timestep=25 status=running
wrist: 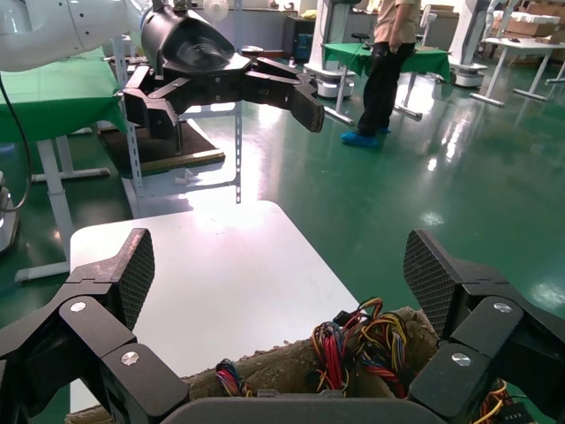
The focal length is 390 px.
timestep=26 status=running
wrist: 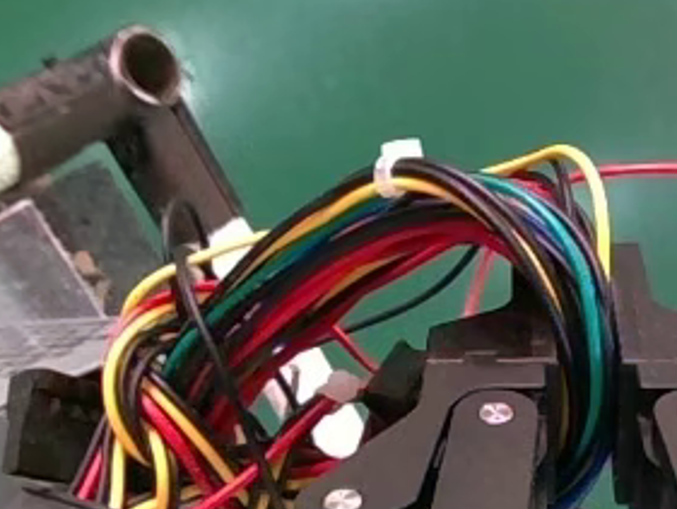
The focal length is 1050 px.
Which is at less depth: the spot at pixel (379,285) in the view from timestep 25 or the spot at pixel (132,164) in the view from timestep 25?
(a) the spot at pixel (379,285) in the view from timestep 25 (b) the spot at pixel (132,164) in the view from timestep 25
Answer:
b
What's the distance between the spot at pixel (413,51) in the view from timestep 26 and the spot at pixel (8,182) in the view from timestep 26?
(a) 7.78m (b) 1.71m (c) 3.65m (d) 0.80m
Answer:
b
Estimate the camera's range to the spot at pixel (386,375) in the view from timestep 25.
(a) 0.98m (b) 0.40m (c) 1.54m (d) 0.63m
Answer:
b
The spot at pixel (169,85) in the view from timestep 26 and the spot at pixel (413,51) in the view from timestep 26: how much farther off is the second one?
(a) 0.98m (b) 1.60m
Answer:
b
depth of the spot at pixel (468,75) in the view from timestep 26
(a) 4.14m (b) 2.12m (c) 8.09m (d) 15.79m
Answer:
b
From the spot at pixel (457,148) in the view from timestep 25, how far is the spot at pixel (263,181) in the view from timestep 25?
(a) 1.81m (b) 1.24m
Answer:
a
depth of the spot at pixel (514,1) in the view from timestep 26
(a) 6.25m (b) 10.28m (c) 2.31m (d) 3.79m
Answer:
c
